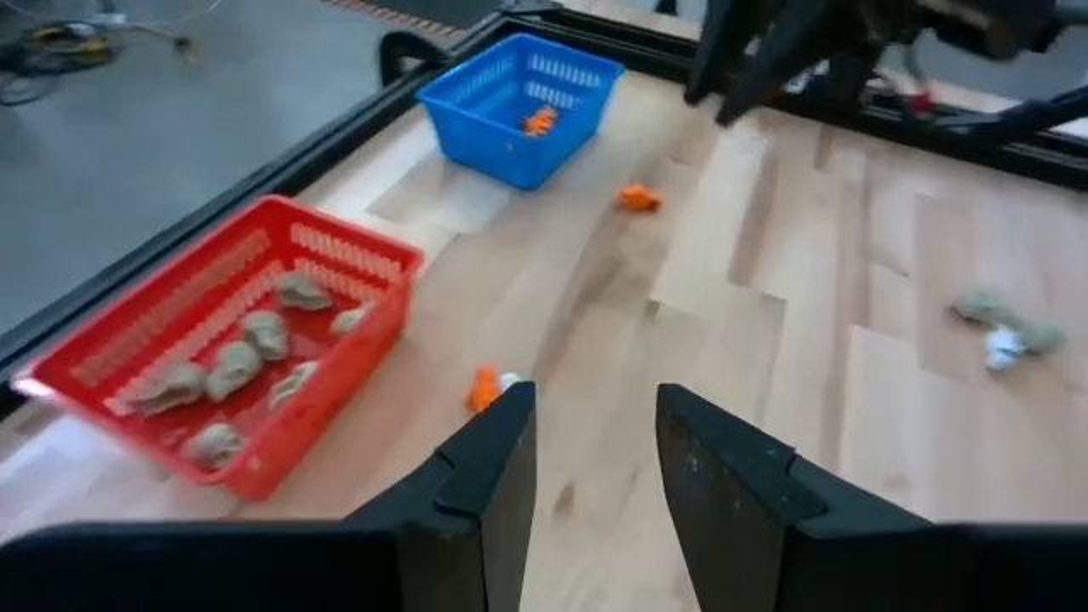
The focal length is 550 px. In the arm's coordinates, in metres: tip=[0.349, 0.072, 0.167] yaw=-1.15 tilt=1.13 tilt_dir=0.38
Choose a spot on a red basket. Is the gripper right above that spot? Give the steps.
Red basket: pixel (167, 323)
Where the gripper would land: below the image
Offset right in the image ≈ -0.201 m
Offset up in the image ≈ 0.131 m
Image right, in the arm's axes = (cos(yaw), sin(yaw)) = (cos(-1.15), sin(-1.15)) = (0.408, -0.913)
Image up, in the arm's axes = (-sin(yaw), cos(yaw)) = (0.913, 0.408)
Move = offset right × image right + offset up × image up = -0.201 × (0.408, -0.913) + 0.131 × (0.913, 0.408) = (0.038, 0.237) m
Goal = tip + move = (0.349, 0.072) + (0.038, 0.237) = (0.387, 0.309) m
Length of the move = √(0.038² + 0.237²) = 0.240 m
Lined up (within 0.02 m)? 0.240 ≥ 0.02, so no
